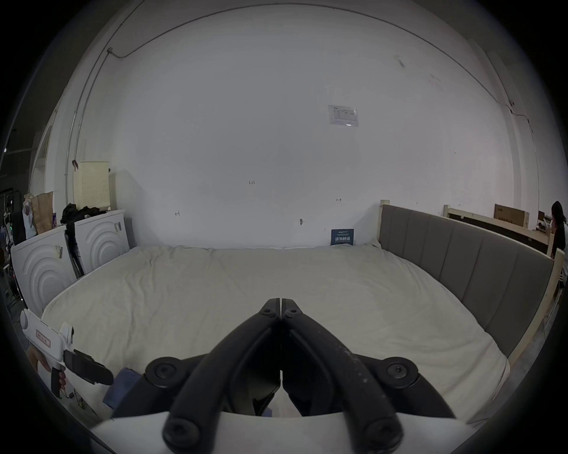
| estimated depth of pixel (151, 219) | 119.4 centimeters. |
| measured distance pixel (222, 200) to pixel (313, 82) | 114.7 centimeters. |
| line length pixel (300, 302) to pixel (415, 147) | 150.4 centimeters. |
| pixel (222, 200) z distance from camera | 115.8 centimeters. |
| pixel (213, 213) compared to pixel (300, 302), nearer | Pixel (300, 302). |
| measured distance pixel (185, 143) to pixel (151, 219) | 72.6 centimeters. |
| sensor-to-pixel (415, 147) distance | 103.6 centimeters. |
